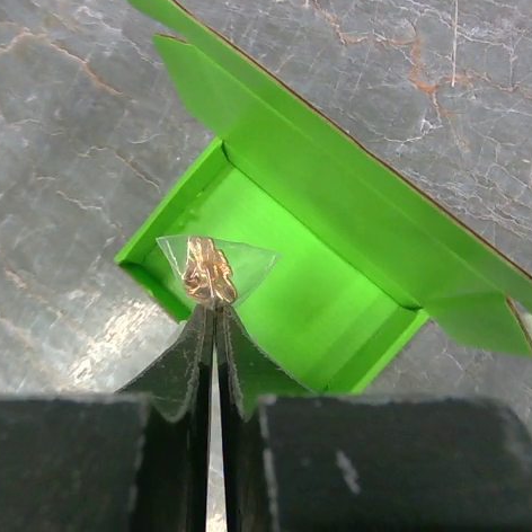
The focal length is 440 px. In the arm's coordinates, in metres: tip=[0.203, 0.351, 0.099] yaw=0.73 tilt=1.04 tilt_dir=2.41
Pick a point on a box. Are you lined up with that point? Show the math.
Box: at (355, 256)
Where the gripper would land if lowered vertically: (242, 319)
Offset right in the picture ≈ 0.056 m
Offset up in the picture ≈ 0.029 m
Picture right, in the arm's axes = (cos(yaw), sin(yaw)) = (cos(0.73), sin(0.73)) = (0.745, 0.667)
Picture up, in the arm's axes = (-sin(yaw), cos(yaw)) = (-0.667, 0.745)
Move = offset right * picture right + offset up * picture up = 0.056 * (0.745, 0.667) + 0.029 * (-0.667, 0.745) = (0.022, 0.059) m
Target = tip + move = (0.203, 0.351) + (0.022, 0.059) = (0.225, 0.410) m
Length of the move = sqrt(0.022^2 + 0.059^2) = 0.063 m
Lined up (within 0.02 m)? 0.063 >= 0.02, so no
